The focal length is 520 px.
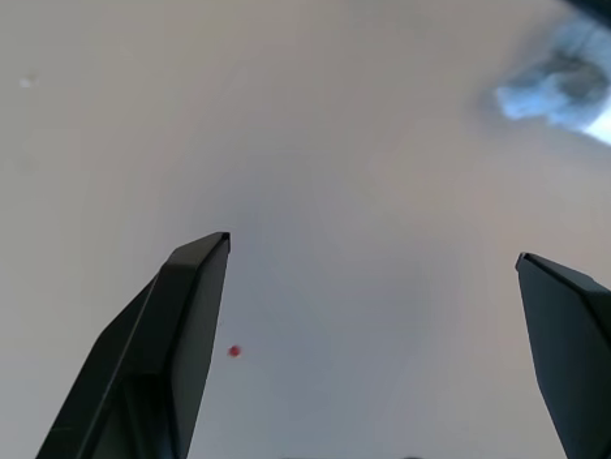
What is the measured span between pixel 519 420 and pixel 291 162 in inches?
5.34

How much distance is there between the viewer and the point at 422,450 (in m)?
0.197

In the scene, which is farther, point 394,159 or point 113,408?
point 394,159

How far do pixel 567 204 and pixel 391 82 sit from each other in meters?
0.086

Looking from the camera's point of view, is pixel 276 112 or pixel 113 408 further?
pixel 276 112

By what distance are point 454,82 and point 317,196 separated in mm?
71

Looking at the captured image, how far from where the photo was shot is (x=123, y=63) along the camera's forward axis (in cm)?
22.8

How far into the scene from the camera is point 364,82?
0.210 meters

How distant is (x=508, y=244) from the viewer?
0.199 meters

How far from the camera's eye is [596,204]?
199mm

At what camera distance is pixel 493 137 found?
0.201 meters

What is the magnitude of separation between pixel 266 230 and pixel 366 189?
43 millimetres

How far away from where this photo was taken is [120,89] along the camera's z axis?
0.227m

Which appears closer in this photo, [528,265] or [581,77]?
[528,265]

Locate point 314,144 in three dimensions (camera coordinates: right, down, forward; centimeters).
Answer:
(0.4, -3.5, 21.0)

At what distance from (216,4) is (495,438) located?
0.212 m

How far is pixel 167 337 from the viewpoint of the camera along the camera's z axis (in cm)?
8.5

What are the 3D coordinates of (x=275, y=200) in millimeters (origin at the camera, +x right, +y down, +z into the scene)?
(-12, -12, 210)

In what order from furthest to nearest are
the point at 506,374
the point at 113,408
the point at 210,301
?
the point at 506,374 → the point at 210,301 → the point at 113,408

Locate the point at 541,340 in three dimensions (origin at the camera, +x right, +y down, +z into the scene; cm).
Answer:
(5.2, 2.5, 11.1)

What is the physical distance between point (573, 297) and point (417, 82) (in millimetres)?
131

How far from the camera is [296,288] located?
0.674 ft

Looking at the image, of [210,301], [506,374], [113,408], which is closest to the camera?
[113,408]
